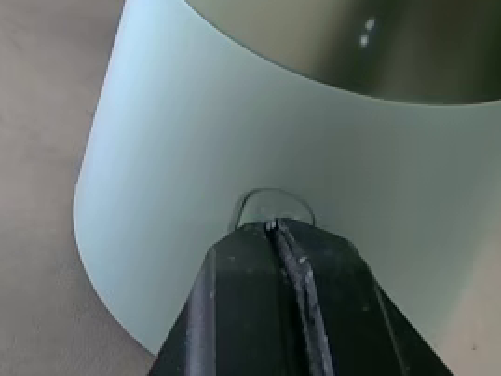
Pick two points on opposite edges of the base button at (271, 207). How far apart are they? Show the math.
Physical size: about 1.0 cm
Endpoints: (236, 209), (308, 205)
Size in pixels = sqrt((308 - 236)^2 + (209 - 205)^2) = 72 px
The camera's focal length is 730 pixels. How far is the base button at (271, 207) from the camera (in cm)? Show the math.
Depth = focal length * physical size / size in pixels = 730 * 1.0 / 72 = 10.1 cm
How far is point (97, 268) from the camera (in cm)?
12.8
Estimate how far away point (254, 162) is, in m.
0.100
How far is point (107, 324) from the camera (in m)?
0.128
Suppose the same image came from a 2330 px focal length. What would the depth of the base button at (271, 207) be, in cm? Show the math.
Depth = focal length * physical size / size in pixels = 2330 * 1.0 / 72 = 32.4 cm
